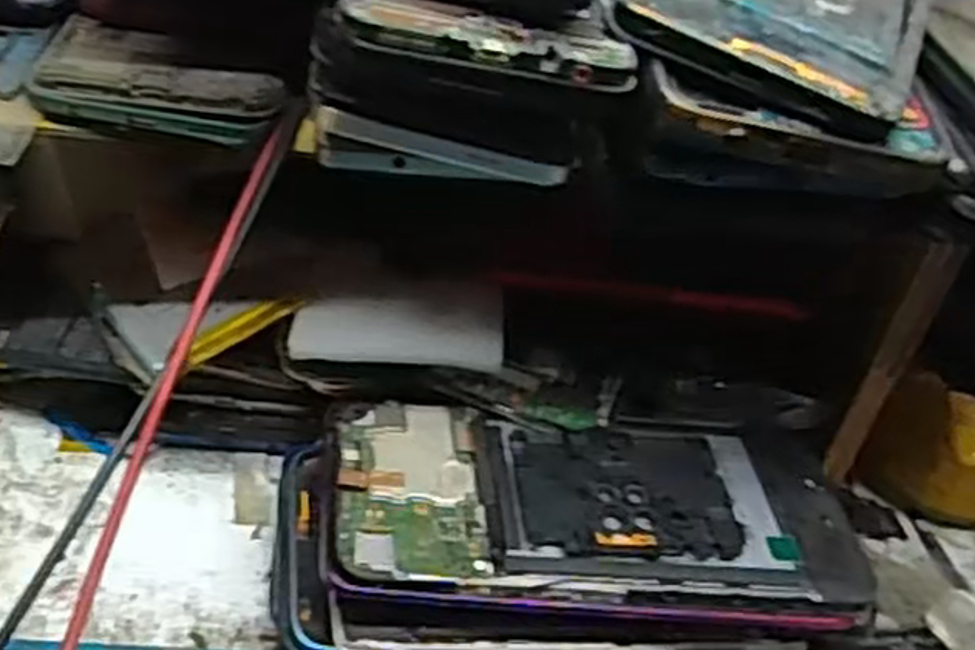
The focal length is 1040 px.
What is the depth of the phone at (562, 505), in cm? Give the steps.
Edge pixels: (317, 498), (862, 543)
True size across the view ≈ 17.0 cm
Size in pixels = √((862 − 317)² + (543 − 498)²) = 547 px
Distance from the camera = focal length × true size ÷ size in pixels = 1040 × 17.0 ÷ 547 = 32.3 cm
